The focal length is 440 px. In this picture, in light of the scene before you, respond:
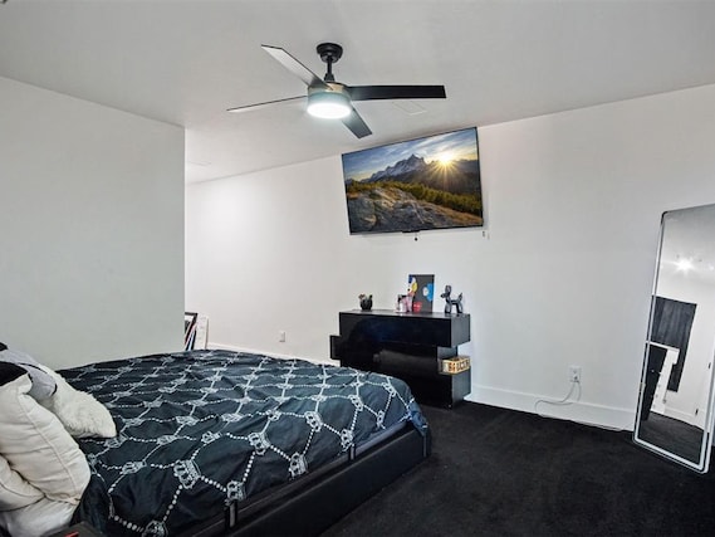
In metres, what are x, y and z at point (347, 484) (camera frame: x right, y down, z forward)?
(-0.05, 1.09, 2.22)

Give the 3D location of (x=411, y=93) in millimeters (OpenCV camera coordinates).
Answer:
(300, -963, 2429)

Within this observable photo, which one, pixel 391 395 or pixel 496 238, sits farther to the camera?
pixel 496 238

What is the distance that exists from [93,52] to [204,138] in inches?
67.4

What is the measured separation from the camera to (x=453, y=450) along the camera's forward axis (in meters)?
2.97

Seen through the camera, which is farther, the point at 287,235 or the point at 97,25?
the point at 287,235

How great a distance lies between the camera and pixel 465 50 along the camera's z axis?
2611 millimetres

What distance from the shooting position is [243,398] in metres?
2.36

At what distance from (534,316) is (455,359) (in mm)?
789

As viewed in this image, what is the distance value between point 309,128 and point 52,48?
1.97 meters

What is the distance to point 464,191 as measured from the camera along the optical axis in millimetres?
4055

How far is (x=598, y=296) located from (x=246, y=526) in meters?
3.03

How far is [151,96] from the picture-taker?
3.41 m

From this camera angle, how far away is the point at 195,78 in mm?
3076

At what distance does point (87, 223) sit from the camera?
3568 mm

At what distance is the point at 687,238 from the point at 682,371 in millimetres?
896

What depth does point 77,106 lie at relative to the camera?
11.5ft

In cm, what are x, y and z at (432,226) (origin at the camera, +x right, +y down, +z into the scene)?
(75, -41, 434)

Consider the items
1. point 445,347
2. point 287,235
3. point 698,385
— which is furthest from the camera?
point 287,235

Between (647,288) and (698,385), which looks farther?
(647,288)

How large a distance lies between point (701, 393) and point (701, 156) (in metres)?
1.64

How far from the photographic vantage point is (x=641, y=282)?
330cm

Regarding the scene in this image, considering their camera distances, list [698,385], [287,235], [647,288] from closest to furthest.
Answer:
[698,385] < [647,288] < [287,235]
